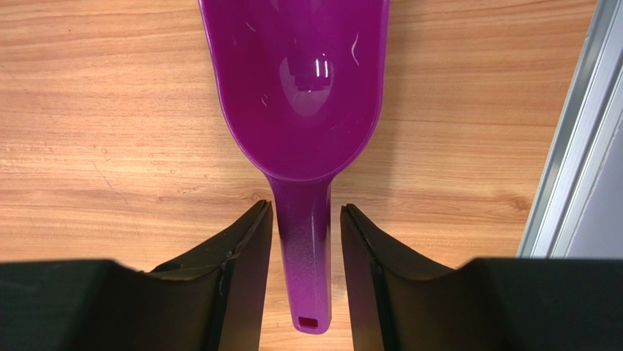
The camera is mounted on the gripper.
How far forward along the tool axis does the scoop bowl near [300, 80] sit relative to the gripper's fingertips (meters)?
0.026 meters.
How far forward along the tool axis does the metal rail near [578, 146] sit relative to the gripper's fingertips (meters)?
0.033 meters.
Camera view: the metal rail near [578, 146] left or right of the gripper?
Right, that's it.
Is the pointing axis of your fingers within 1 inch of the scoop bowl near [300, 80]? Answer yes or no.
No.
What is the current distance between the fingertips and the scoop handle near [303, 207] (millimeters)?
About 23 millimeters.
